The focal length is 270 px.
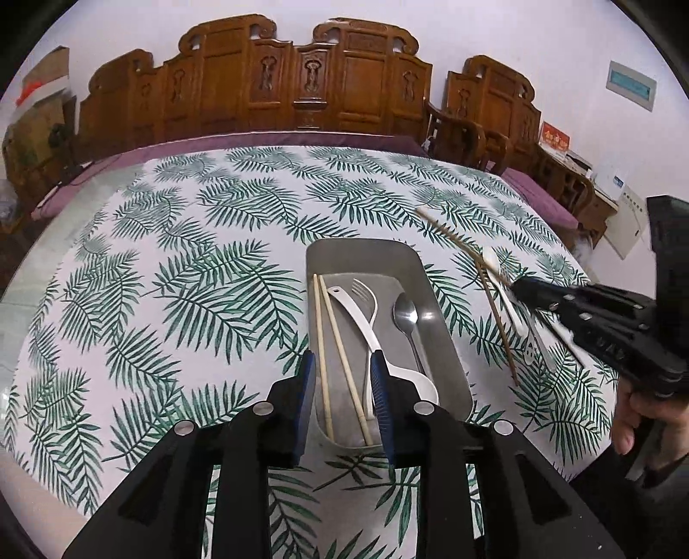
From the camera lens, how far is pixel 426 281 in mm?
265

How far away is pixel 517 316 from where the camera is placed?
318 millimetres

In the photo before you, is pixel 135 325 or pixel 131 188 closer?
pixel 135 325

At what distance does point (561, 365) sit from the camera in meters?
0.267

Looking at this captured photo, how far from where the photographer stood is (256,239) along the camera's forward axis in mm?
353

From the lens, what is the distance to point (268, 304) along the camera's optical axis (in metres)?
0.285

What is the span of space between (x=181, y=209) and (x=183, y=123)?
1073 mm

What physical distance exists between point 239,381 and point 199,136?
4.507 feet

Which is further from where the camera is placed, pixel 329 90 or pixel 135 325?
pixel 329 90

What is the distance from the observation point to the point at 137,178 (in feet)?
1.563

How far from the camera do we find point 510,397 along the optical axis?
0.775 feet

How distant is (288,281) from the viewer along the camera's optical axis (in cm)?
31.0

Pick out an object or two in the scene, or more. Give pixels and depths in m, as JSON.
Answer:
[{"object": "white fork", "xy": [366, 297], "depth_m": 0.304}, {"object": "white spoon", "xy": [362, 318], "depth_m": 0.257}, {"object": "metal spoon", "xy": [407, 312], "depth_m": 0.278}, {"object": "grey metal tray", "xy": [444, 327], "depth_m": 0.231}]

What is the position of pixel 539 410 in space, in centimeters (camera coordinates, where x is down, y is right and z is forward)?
(13.8, 22.9, 22.4)

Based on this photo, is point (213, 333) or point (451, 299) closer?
point (213, 333)

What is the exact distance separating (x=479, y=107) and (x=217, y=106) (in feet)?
4.576

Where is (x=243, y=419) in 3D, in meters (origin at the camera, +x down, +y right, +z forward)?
(0.039, -0.031, 0.071)

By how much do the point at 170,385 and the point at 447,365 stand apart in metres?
0.264
